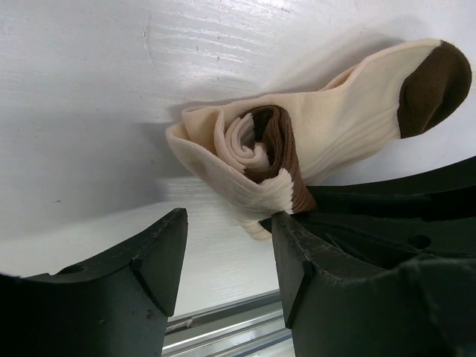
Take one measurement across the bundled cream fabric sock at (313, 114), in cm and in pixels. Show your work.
Real size ≈ 13.8 cm
Edge pixels: (209, 185), (426, 39)
Size in the image = sqrt((426 - 209)^2 + (185 - 39)^2) = 262 px
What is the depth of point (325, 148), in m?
0.174
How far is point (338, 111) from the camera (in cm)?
16.0
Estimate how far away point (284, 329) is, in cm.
32.8
